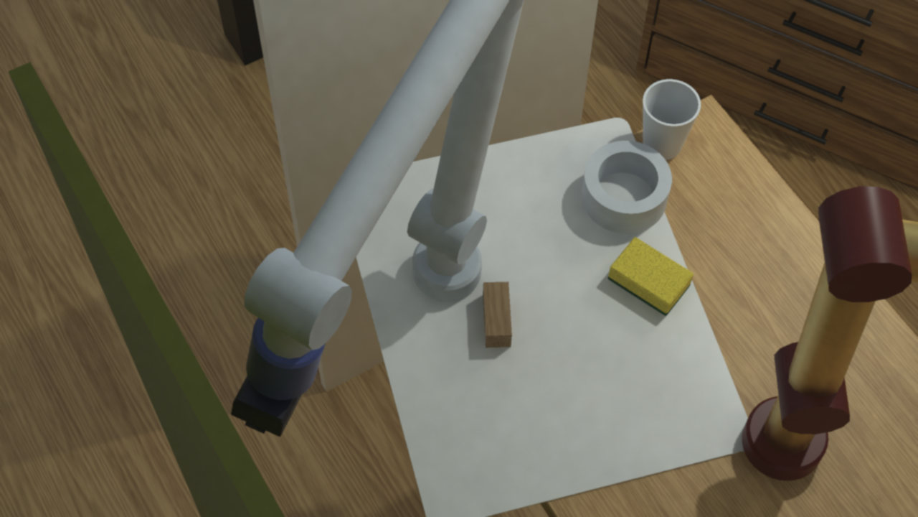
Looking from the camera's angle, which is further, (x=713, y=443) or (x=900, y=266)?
(x=713, y=443)

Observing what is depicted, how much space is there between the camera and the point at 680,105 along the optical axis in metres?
1.82

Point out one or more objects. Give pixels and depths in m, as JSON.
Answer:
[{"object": "block", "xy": [497, 314], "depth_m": 1.690}, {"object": "sponge", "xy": [650, 276], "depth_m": 1.720}]

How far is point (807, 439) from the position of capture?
5.137 feet

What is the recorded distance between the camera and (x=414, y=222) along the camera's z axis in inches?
64.60

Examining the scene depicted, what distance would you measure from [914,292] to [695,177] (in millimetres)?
1126

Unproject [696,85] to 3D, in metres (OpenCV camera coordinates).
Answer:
(0.501, -0.366, 2.970)

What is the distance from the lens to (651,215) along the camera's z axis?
1.76 meters

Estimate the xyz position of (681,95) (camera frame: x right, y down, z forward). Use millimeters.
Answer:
(287, -210, 1810)

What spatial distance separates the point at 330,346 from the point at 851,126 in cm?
114.9

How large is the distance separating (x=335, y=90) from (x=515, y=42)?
1.004 ft

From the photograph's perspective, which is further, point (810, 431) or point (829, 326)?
point (810, 431)

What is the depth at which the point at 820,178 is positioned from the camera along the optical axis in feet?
9.55

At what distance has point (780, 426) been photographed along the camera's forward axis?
1558 millimetres

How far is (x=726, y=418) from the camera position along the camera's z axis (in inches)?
65.26

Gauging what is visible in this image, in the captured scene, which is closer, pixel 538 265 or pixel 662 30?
pixel 538 265

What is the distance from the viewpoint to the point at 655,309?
1729 millimetres

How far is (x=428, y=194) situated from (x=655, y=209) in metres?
0.30
